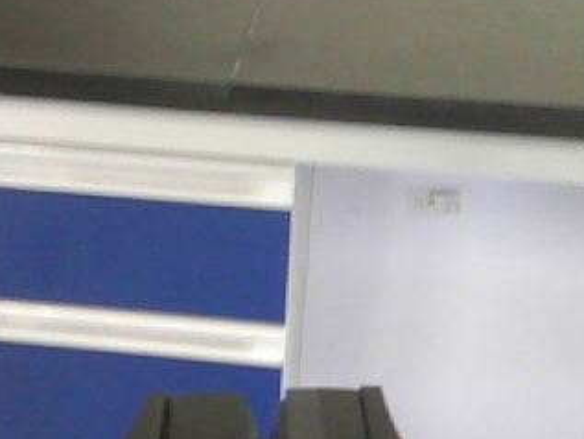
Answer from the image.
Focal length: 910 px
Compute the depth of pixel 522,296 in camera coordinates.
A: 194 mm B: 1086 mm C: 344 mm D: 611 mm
B
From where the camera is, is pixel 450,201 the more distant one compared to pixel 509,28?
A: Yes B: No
A
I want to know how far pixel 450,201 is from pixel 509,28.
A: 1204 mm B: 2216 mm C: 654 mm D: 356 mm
D
